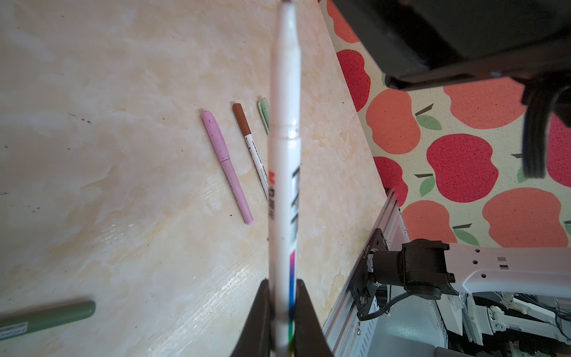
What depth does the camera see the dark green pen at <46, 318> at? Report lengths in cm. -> 12.7 centimeters
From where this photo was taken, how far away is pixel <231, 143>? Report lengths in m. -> 0.263 meters
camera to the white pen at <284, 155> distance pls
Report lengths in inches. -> 2.2 inches
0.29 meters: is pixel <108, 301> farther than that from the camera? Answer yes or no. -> No
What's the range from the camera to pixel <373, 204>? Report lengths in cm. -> 53.7 centimeters
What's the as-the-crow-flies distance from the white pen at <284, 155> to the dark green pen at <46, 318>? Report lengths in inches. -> 7.4 inches
